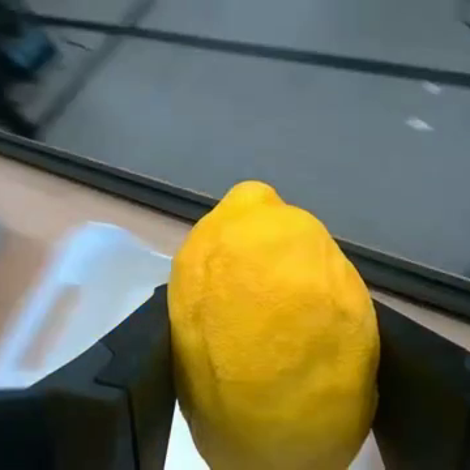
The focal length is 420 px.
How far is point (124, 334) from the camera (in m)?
0.078
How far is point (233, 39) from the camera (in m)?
1.809
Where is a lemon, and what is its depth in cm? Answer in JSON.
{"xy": [273, 328], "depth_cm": 7.4}
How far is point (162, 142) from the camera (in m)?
1.608
